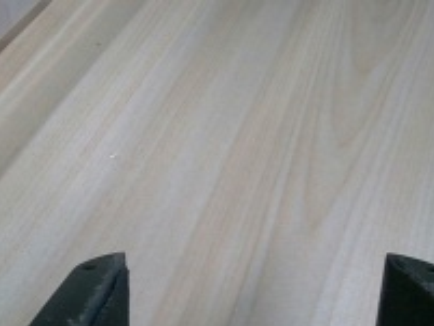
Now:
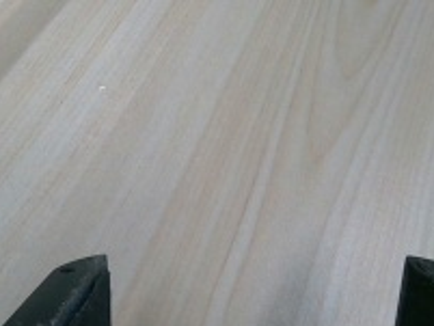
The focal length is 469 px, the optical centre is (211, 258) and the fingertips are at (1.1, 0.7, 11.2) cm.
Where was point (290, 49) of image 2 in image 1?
[289, 118]
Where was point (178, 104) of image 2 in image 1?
[184, 173]
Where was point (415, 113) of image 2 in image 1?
[406, 179]
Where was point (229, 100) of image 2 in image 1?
[232, 169]
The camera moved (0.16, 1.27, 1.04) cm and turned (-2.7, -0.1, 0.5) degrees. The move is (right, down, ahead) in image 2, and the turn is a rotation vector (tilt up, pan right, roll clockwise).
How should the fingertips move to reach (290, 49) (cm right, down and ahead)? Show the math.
Match in image 1: (289, 118)
Lens distortion: small
With the camera's turn undone = (289, 118) rotated by (2.7, 0.1, -0.5) degrees = (290, 93)
Shift in y = 93 - 49 = 44 px
Pixels from centre = 93 - 258 = -165 px
Depth = (focal length · move down - pixels from centre · move ahead) / shift = (469 · 1.27 - (-165) · 1.04) / 44 = (595.63 - (-171.6)) / 44 = 767.23 / 44 = 17.4 cm
Right of the camera = (x - centre x) · depth / focal length = (290 - 211) · 17.4 / 469 = 2.9 cm
Down from the camera = (y - centre y) · depth / focal length = (49 - 258) · 17.4 / 469 = -7.8 cm
Offset = (right, down, depth) - fingertips = (2.9, -7.8, 17.4) - (1.1, 0.7, 11.2) = (1.8, -8.5, 6.2) cm
Between the fingers? no
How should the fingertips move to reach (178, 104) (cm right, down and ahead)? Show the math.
Match in image 1: (184, 173)
Lens distortion: small
With the camera's turn undone = (184, 173) rotated by (2.7, 0.1, -0.5) degrees = (184, 150)
Shift in y = 150 - 104 = 46 px
Pixels from centre = 150 - 258 = -108 px
Depth = (focal length · move down - pixels from centre · move ahead) / shift = (469 · 1.27 - (-108) · 1.04) / 46 = (595.63 - (-112.32)) / 46 = 707.95 / 46 = 15.4 cm
Right of the camera = (x - centre x) · depth / focal length = (178 - 211) · 15.4 / 469 = -1.1 cm
Down from the camera = (y - centre y) · depth / focal length = (104 - 258) · 15.4 / 469 = -5.1 cm
Offset = (right, down, depth) - fingertips = (-1.1, -5.1, 15.4) - (1.1, 0.7, 11.2) = (-2.2, -5.8, 4.2) cm
Between the fingers? no
